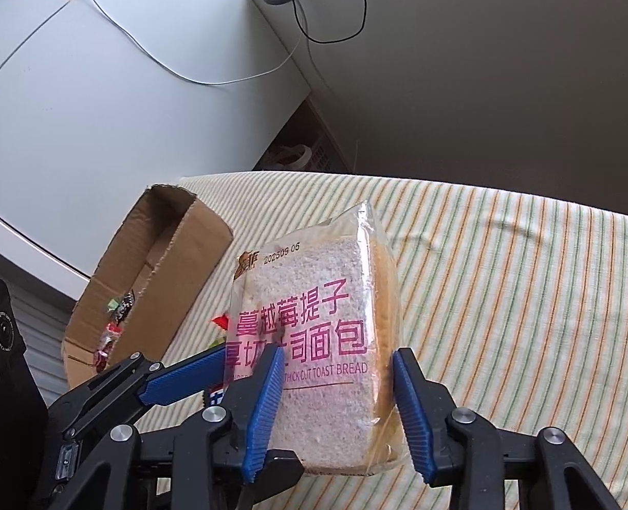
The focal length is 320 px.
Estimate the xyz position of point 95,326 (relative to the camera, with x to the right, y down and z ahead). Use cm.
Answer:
(-31.1, 9.4, 36.2)

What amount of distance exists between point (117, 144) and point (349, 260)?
0.48m

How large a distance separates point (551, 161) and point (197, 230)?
2.144 feet

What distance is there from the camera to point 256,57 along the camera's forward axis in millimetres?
572

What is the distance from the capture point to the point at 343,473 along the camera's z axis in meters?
0.09

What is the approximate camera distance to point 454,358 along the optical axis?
16.8 centimetres

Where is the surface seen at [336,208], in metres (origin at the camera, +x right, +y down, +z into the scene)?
(0.019, -0.041, 0.277)

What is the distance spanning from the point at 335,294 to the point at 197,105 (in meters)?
0.54

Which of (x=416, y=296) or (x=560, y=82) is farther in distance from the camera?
(x=560, y=82)

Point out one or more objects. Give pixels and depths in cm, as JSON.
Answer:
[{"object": "striped tablecloth", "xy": [564, 310], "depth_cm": 14.5}, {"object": "open cardboard box", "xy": [162, 278], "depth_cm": 26.6}]

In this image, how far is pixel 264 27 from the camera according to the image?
22.06 inches

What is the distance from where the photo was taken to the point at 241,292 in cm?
15.6

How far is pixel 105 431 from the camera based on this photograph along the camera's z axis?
11.2 cm

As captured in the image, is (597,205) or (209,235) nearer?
(209,235)

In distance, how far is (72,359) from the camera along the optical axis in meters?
0.31

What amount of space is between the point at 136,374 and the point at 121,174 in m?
0.41

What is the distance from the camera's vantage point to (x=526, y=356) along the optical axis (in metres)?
0.15

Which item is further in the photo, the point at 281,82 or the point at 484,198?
the point at 281,82
